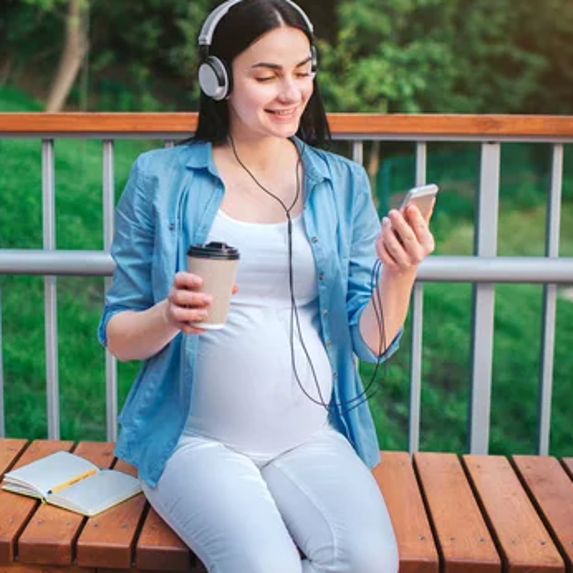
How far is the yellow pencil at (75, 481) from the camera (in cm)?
205.0
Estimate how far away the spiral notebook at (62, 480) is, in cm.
203.3
